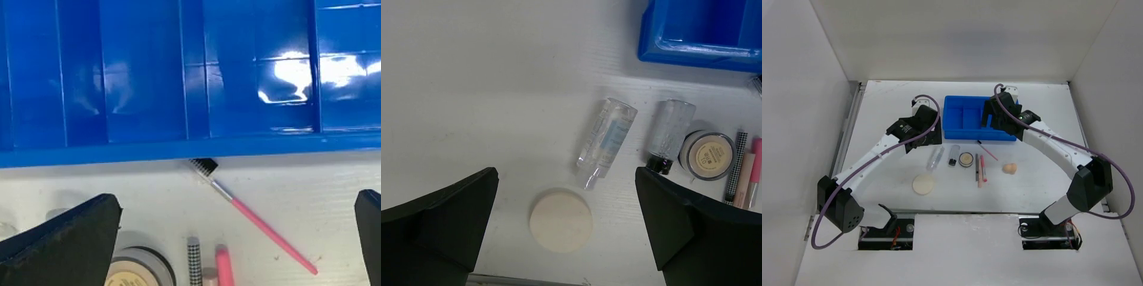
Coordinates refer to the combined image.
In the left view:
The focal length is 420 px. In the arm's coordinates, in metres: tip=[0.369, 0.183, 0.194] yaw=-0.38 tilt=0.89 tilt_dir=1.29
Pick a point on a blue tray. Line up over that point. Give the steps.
Blue tray: at (228, 146)
Going straight down, the gripper lands at: (272, 174)
Gap right in the picture ≈ -0.018 m
Gap up in the picture ≈ 0.021 m
Picture right, in the arm's axes = (cos(yaw), sin(yaw)) = (cos(-0.38), sin(-0.38)) = (0.929, -0.371)
Picture up, in the arm's axes = (-sin(yaw), cos(yaw)) = (0.371, 0.929)
Move = gap right * picture right + gap up * picture up = -0.018 * (0.929, -0.371) + 0.021 * (0.371, 0.929) = (-0.009, 0.026) m
Target = tip + move = (0.369, 0.183) + (-0.009, 0.026) = (0.360, 0.209) m
Length of the move = sqrt((-0.009)^2 + 0.026^2) = 0.028 m
Already lined up (within 0.02 m)? 0.028 >= 0.02, so no
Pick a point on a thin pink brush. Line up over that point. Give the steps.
Thin pink brush: at (255, 219)
Going straight down, the gripper lands at: (272, 174)
Gap right in the picture ≈ -0.013 m
Gap up in the picture ≈ -0.033 m
Picture right, in the arm's axes = (cos(yaw), sin(yaw)) = (cos(-0.38), sin(-0.38)) = (0.929, -0.371)
Picture up, in the arm's axes = (-sin(yaw), cos(yaw)) = (0.371, 0.929)
Move = gap right * picture right + gap up * picture up = -0.013 * (0.929, -0.371) + (-0.033) * (0.371, 0.929) = (-0.024, -0.026) m
Target = tip + move = (0.369, 0.183) + (-0.024, -0.026) = (0.345, 0.157) m
Length of the move = sqrt((-0.024)^2 + (-0.026)^2) = 0.035 m
Already lined up (within 0.02 m)? 0.035 >= 0.02, so no
